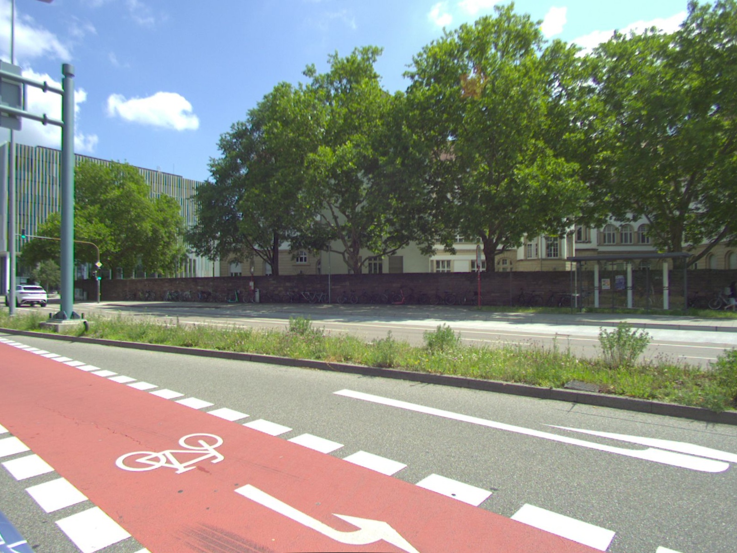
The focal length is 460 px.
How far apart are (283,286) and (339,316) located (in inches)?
493

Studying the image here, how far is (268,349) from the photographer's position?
27.2 ft

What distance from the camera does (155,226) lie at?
1967 inches

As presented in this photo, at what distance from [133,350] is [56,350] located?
1.75m

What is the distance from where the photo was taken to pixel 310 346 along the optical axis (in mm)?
8592

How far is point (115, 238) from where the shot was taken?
174 ft

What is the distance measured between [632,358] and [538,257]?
2066 inches

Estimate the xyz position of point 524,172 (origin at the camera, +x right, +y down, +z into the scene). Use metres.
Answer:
(7.74, -5.02, 23.24)

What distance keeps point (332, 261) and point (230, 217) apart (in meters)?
13.3

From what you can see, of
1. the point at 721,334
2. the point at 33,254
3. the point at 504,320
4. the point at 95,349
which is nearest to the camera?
the point at 95,349

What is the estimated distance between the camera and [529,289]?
2994cm

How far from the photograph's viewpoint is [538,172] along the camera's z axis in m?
22.8

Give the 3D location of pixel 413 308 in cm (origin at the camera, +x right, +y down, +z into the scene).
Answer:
(279, 196, 2913)

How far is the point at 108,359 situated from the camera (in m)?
8.68

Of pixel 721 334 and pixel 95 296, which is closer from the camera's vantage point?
pixel 721 334

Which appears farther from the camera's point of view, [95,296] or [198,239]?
[95,296]

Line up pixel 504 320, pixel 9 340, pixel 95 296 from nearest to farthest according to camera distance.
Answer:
pixel 9 340 → pixel 504 320 → pixel 95 296

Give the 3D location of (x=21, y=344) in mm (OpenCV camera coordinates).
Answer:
(-8449, 1606, 10776)

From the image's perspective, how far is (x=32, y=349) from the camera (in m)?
9.94

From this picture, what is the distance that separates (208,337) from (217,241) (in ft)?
111

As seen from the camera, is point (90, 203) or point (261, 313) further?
point (90, 203)

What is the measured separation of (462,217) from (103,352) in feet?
69.7

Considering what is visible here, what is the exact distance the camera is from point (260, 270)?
193 feet
